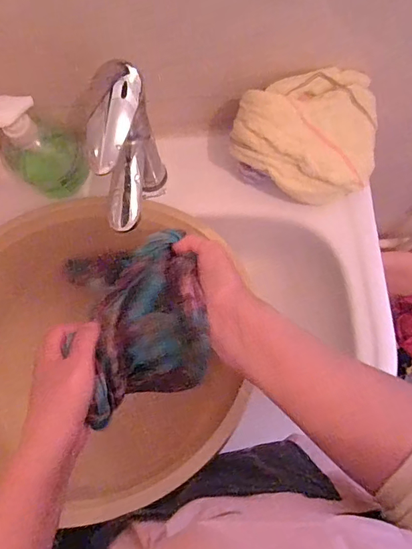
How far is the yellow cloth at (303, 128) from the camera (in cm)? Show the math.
Edges: (230, 133), (376, 133)
Physical size ≈ 17.0 cm
Size in pixels = 376 − 230 = 146 px
Focal length ≈ 430 px
Depth = focal length × physical size / size in pixels = 430 × 17.0 / 146 = 50.1 cm
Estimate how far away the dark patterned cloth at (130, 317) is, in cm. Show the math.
Edges: (80, 258), (102, 429)
Physical size ≈ 15.5 cm
Size in pixels = √((102 − 80)² + (429 − 258)²) = 172 px
Depth = focal length × physical size / size in pixels = 430 × 15.5 / 172 = 38.8 cm
